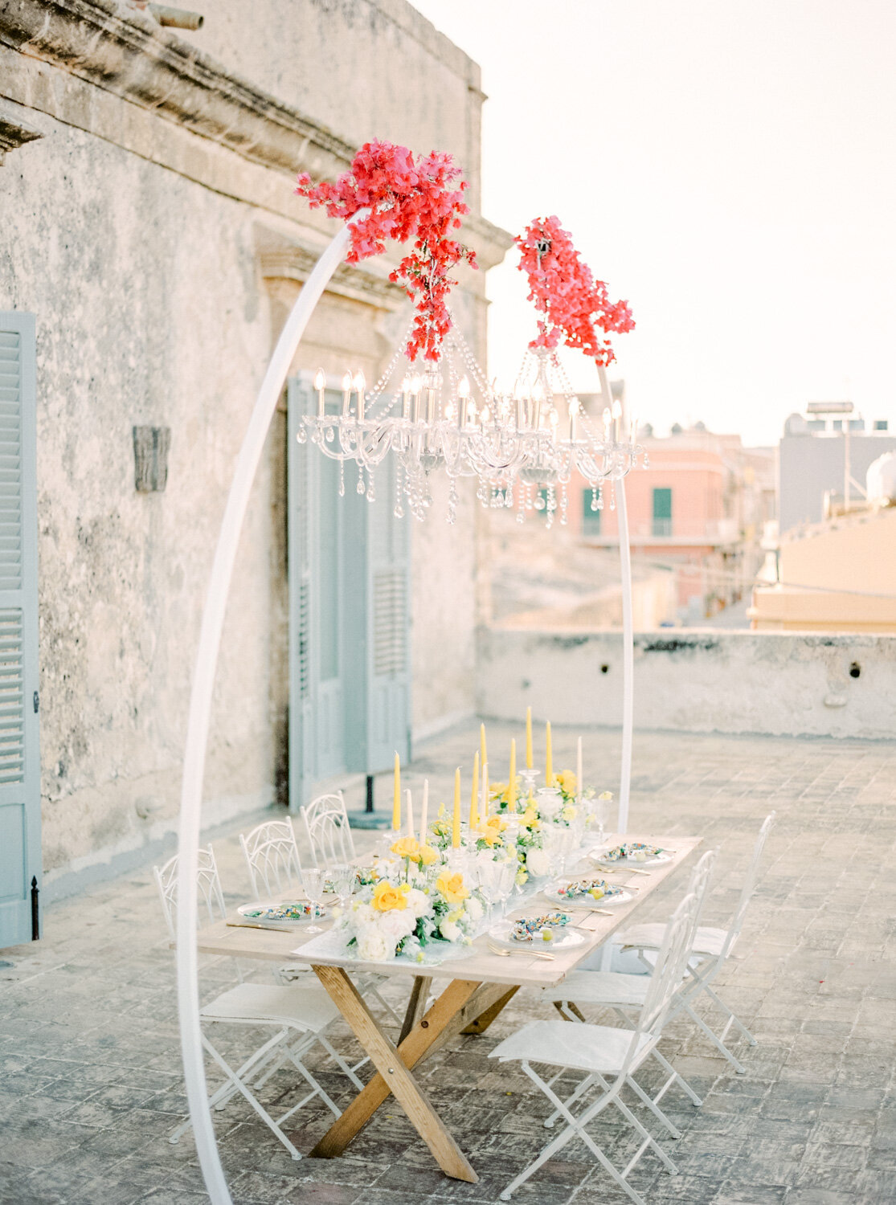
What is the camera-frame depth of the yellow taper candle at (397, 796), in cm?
405.1
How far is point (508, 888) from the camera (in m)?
4.24
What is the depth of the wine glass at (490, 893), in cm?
416.0
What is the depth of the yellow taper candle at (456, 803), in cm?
415.6
